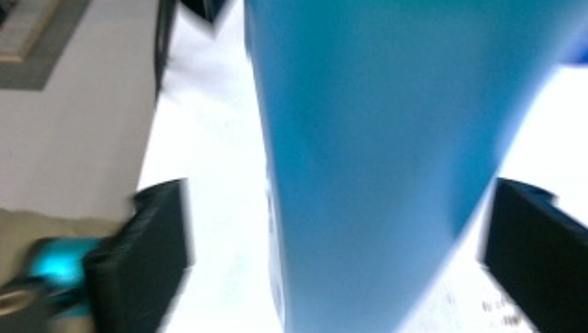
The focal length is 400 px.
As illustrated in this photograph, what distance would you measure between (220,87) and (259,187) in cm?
10.5

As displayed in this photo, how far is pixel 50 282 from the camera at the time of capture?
0.06 m

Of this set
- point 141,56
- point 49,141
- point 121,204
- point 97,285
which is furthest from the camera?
point 141,56

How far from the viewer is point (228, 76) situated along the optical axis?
0.35 m

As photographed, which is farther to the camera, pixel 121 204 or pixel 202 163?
pixel 121 204

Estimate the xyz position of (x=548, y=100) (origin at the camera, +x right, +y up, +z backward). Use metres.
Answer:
(0.216, 0.056, -0.340)

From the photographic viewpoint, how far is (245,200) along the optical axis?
0.28 m

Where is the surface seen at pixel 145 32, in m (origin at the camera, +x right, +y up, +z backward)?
(-0.517, 0.466, -1.404)

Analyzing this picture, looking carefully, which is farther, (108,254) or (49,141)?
(49,141)

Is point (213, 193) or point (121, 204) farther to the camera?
point (121, 204)

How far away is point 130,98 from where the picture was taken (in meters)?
1.23

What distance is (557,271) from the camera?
7.2 centimetres

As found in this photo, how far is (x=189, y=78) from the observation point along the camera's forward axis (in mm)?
347

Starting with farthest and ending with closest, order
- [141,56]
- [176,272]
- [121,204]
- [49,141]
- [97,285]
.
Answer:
[141,56] → [49,141] → [121,204] → [176,272] → [97,285]

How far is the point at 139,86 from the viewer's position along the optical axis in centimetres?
125.5

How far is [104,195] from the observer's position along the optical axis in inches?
40.86

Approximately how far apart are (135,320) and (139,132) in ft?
3.83

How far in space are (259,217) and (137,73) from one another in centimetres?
117.2

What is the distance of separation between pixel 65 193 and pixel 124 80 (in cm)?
41.5

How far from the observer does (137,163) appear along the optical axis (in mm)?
1093

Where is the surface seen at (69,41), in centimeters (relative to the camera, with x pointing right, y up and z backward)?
(-76.3, 42.4, -136.8)

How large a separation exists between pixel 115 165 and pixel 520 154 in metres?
1.02

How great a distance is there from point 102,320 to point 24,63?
1544mm
